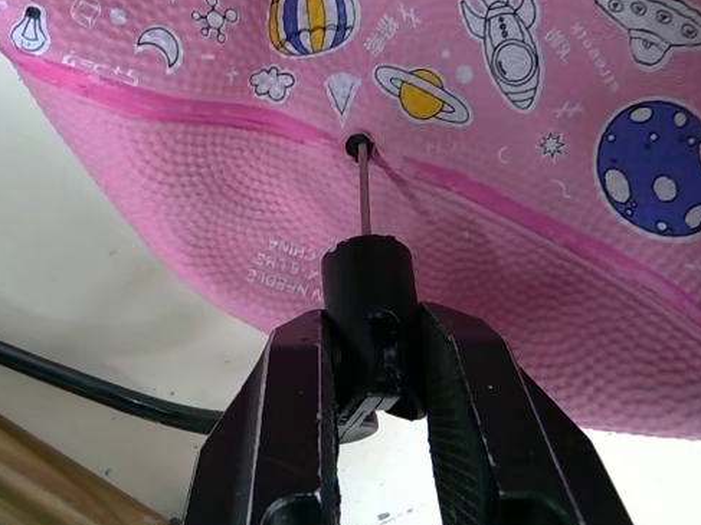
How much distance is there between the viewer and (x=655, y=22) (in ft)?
0.291

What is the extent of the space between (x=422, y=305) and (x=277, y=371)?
0.032 m

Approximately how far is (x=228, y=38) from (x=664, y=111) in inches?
3.20

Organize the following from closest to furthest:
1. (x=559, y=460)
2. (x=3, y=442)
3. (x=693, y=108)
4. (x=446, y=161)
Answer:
(x=559, y=460) → (x=693, y=108) → (x=446, y=161) → (x=3, y=442)

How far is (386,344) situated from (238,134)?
5.8 cm

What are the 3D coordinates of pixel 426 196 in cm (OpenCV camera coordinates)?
(1.5, -1.3, 11.5)

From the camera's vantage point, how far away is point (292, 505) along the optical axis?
0.057m

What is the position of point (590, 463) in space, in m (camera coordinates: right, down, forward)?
(0.027, 0.023, 0.064)

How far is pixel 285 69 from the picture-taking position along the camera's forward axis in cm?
11.8

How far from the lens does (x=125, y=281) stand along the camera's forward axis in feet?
0.605

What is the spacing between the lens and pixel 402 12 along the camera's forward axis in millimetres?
110

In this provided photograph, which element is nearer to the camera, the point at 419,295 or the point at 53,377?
the point at 419,295

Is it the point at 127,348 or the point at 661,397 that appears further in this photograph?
the point at 127,348

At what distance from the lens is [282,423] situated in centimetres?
6.6

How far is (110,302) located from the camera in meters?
0.185

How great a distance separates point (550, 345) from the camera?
103 millimetres

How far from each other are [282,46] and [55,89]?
4.7 centimetres

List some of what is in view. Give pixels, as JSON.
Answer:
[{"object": "thin metal needle", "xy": [363, 186]}]
